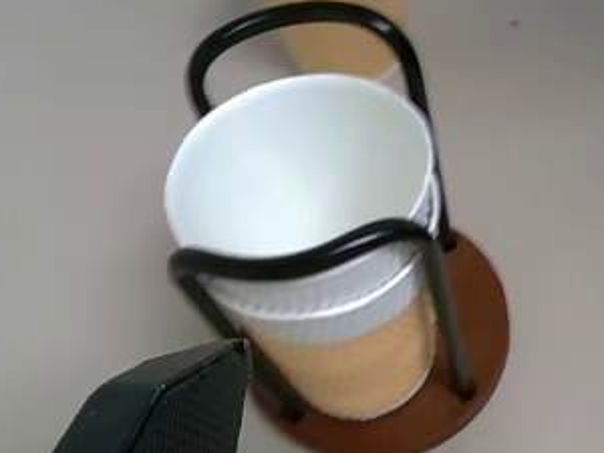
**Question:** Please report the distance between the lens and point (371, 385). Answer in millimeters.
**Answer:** 245 millimeters.

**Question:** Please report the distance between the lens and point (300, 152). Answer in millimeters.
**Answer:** 245 millimeters.

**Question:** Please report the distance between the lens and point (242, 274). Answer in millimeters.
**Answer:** 189 millimeters.

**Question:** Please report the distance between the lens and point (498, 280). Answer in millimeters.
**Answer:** 299 millimeters.

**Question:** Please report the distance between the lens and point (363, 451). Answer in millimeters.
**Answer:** 272 millimeters.

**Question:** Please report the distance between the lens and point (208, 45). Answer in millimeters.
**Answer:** 242 millimeters.

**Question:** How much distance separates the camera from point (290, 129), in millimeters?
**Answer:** Roughly 242 millimeters from the viewpoint.

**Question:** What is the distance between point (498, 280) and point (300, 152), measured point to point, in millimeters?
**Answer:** About 102 millimeters apart.

